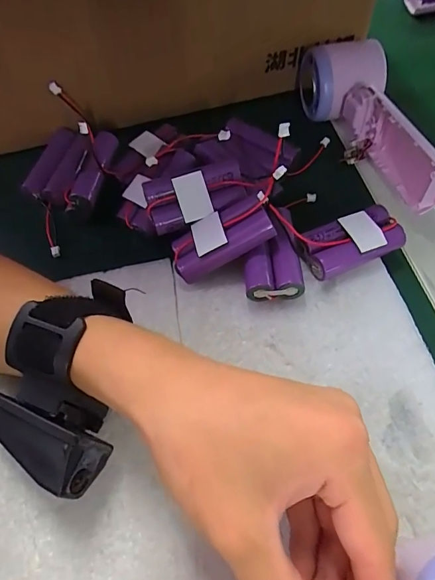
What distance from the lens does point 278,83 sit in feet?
1.222

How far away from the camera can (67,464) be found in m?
0.185

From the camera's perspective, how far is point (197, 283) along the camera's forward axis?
0.887ft

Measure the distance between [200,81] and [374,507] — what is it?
0.362 m

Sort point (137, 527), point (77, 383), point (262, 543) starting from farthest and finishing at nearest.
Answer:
point (137, 527), point (77, 383), point (262, 543)

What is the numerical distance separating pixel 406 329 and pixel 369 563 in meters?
0.149

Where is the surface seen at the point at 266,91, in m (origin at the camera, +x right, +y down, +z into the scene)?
(0.045, -0.182, 0.376)

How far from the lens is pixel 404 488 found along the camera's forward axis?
0.696ft

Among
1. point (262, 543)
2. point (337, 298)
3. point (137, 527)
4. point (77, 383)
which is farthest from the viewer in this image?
point (337, 298)

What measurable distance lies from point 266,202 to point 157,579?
8.39 inches

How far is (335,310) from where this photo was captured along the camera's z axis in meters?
0.263

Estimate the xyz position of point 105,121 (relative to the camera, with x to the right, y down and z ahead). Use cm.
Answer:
(-9.7, -14.7, 35.5)

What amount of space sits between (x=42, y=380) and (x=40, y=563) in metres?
0.090

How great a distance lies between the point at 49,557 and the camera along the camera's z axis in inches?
7.92

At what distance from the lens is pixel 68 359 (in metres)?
0.184

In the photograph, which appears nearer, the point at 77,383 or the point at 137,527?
the point at 77,383

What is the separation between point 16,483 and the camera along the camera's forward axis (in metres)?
0.219

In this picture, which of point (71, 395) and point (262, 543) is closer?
point (262, 543)

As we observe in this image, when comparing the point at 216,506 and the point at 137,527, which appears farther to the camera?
the point at 137,527

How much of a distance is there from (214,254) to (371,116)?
17.6cm

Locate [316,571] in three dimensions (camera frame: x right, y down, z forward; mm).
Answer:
(41, 117, 170)

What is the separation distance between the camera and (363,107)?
0.315 meters

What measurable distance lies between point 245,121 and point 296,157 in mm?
52
